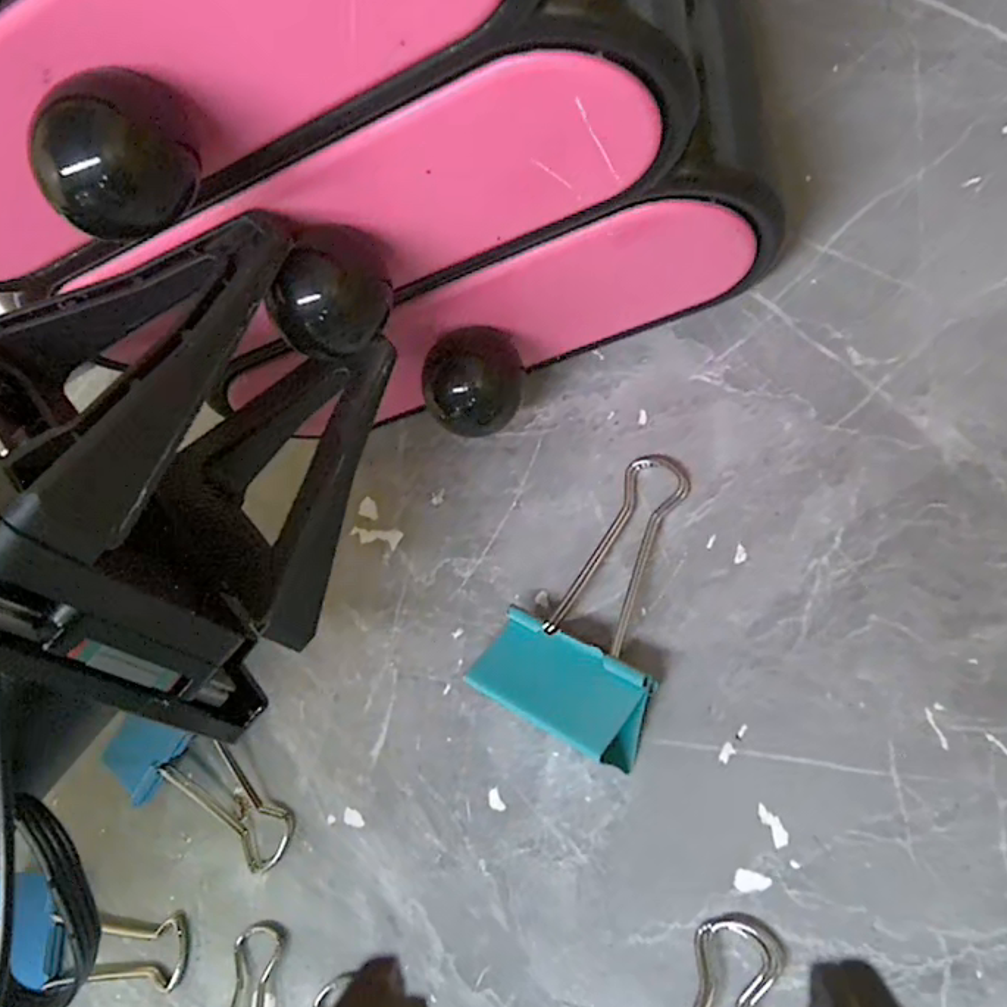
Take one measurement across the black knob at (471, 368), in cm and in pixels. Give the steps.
Physical size ~ 2.9 cm
Opposite edges: (464, 330), (485, 435)
Size in the image = sqrt((485 - 464)**2 + (435 - 330)**2) = 107 px
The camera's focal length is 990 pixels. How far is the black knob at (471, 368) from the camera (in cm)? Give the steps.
Depth = focal length * physical size / size in the image = 990 * 2.9 / 107 = 26.8 cm
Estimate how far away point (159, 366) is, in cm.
21.0
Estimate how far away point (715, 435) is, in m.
0.290
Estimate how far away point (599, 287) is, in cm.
27.6
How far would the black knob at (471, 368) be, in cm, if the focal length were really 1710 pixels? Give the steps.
Depth = focal length * physical size / size in the image = 1710 * 2.9 / 107 = 46.3 cm
